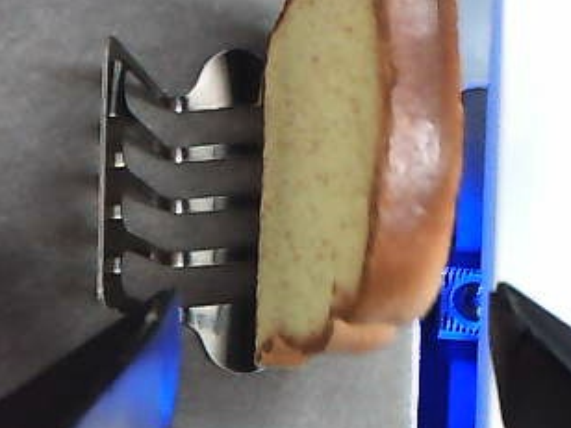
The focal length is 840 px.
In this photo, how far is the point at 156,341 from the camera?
114 mm

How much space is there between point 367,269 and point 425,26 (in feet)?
0.165

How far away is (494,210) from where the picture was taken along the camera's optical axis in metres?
0.298

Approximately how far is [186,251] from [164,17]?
0.090m

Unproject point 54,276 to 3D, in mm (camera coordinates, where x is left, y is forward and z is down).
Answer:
(79, 297, 21)

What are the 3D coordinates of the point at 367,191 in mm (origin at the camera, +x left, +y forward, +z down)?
(-16, 166, -4)

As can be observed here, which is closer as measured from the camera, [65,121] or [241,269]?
[241,269]

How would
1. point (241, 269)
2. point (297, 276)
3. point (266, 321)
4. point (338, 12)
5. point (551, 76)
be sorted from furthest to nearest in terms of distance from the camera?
point (551, 76) → point (241, 269) → point (266, 321) → point (297, 276) → point (338, 12)

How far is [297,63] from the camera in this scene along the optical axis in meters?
0.219

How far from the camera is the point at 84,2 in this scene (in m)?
0.316

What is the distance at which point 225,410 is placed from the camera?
29.0cm

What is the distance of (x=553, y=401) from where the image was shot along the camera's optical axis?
0.337 ft

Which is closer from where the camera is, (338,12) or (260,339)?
(338,12)

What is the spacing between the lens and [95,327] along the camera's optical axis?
293 mm

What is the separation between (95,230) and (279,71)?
3.96 inches

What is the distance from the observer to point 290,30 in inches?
8.95

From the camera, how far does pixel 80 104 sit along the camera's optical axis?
0.308 meters

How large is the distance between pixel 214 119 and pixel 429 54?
0.144m

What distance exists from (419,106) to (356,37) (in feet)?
0.081

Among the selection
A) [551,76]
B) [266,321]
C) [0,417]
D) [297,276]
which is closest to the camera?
[0,417]

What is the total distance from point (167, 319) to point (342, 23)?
9.1cm

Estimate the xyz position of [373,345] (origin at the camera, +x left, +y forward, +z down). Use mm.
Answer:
(-20, 190, 29)
